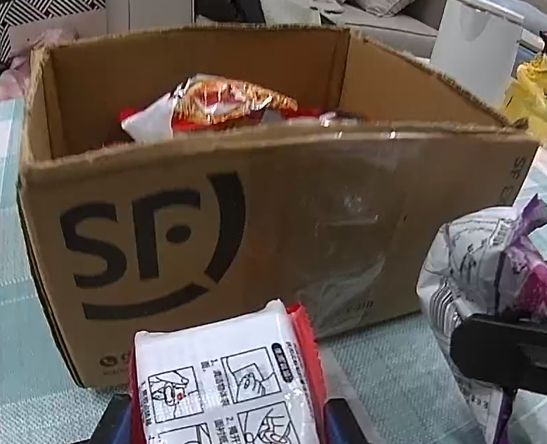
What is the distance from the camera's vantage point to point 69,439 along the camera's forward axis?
0.539 ft

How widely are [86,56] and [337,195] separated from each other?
0.649 ft

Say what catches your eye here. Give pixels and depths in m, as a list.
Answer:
- open SF cardboard box (312, 205): 0.159 m

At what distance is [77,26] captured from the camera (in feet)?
6.289

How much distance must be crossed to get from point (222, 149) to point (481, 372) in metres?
0.112

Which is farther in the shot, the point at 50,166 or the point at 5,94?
the point at 5,94

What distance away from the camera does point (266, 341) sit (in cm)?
12.5

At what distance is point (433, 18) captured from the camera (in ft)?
6.131

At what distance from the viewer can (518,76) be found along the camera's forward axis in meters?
0.892

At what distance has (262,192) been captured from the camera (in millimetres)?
147

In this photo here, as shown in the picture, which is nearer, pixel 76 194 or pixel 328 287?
pixel 76 194

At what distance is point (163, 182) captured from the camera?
13.0 cm

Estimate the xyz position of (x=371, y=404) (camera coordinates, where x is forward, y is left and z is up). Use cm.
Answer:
(20.3, -5.2, -9.1)

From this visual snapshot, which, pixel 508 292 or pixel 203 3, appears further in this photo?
pixel 203 3

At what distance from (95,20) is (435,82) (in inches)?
86.09

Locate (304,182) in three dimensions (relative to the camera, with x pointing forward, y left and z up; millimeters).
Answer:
(151, -11, 14)

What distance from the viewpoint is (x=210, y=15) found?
1.220 metres

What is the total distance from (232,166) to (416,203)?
88mm
